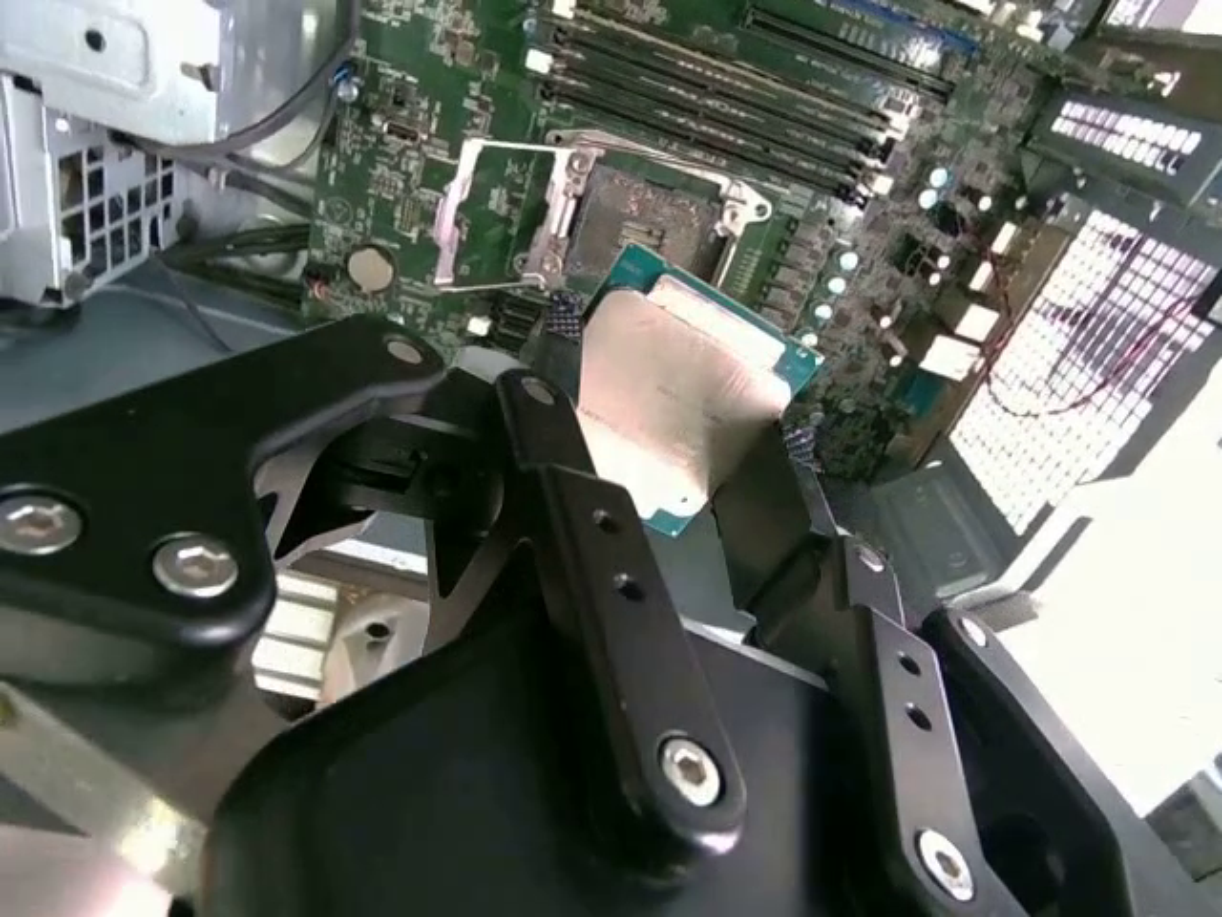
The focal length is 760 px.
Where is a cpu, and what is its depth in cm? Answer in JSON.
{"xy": [671, 405], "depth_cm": 14.7}
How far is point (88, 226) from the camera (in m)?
0.283
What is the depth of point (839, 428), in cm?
39.4
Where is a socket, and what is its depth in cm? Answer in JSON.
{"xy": [650, 222], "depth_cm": 33.6}
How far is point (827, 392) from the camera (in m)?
0.382
